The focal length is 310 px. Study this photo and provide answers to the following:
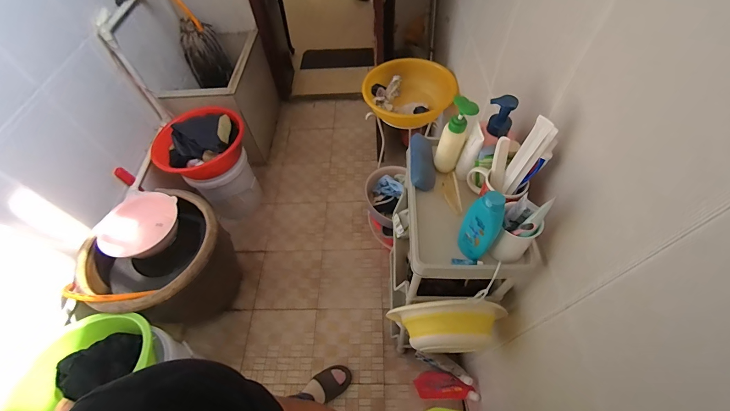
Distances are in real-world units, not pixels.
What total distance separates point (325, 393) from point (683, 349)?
113.6cm

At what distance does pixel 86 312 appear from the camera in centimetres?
110.5

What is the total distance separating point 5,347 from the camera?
37.62 inches

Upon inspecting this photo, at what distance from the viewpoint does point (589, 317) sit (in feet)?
1.622

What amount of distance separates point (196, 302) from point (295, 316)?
0.437 meters

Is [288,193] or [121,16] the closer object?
[121,16]

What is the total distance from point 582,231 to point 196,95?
5.838ft

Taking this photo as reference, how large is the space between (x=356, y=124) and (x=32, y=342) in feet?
6.004

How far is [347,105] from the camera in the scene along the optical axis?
7.718ft

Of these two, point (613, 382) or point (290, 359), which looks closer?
point (613, 382)

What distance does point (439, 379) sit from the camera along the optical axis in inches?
46.54

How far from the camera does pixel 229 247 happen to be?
1.440 m

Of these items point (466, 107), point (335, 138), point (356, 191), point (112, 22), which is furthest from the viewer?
point (335, 138)

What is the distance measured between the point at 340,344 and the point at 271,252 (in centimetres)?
61.0

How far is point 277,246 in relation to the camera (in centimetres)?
167.8

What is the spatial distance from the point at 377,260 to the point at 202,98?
124.8 centimetres

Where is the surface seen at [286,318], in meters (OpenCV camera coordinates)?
(-0.363, 0.522, 1.452)

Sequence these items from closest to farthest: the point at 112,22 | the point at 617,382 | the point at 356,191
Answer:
the point at 617,382 < the point at 112,22 < the point at 356,191

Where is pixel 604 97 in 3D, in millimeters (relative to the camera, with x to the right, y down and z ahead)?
(342, -155, 448)

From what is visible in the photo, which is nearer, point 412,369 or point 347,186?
point 412,369

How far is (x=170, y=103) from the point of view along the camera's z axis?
155.7cm

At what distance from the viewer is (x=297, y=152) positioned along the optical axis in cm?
206.8

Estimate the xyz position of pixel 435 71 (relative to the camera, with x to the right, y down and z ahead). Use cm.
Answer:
(29.0, -55.3, 129.0)
